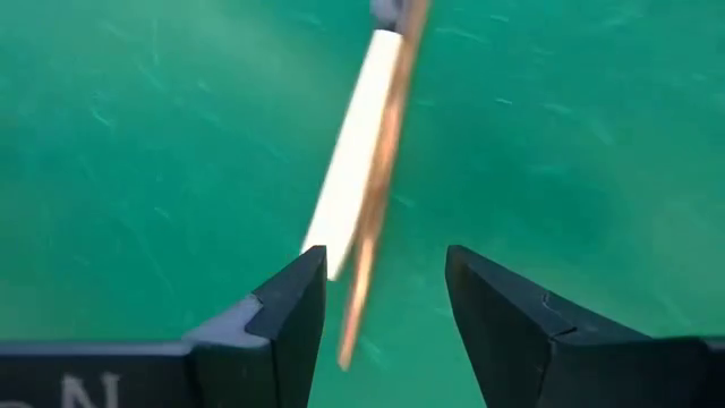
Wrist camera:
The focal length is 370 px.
1. Which sideways move, left or right, lines the gripper up with the cream handle at pixel [354, 153]?
left
2. what's the camera-frame offset from the cream handle at pixel [354, 153] to the gold stem at pixel [380, 180] (left/right, up/down, forward/back)? Answer in mm.
right 12, then down 12, then forward 4
